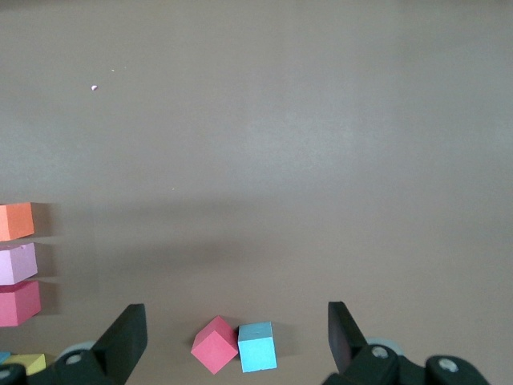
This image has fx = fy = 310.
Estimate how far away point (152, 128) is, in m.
0.564
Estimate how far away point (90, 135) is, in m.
0.563
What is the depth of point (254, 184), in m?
0.576
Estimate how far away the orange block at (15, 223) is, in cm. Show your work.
Real span ≈ 5.8 cm
Edge pixels: (13, 203), (17, 237)
Span in pixels = √((17 − 13)² + (237 − 203)²) = 34 px
Depth = focal length × real span / span in pixels = 310 × 5.8 / 34 = 52.9 cm
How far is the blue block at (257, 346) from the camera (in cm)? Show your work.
Real span ≈ 6.2 cm
Edge pixels: (238, 349), (273, 344)
Span in pixels = √((273 − 238)² + (349 − 344)²) = 35 px
Depth = focal length × real span / span in pixels = 310 × 6.2 / 35 = 54.9 cm
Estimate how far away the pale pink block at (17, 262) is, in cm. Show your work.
Real span ≈ 6.2 cm
Edge pixels: (16, 246), (19, 281)
Span in pixels = √((19 − 16)² + (281 − 246)²) = 35 px
Depth = focal length × real span / span in pixels = 310 × 6.2 / 35 = 54.9 cm
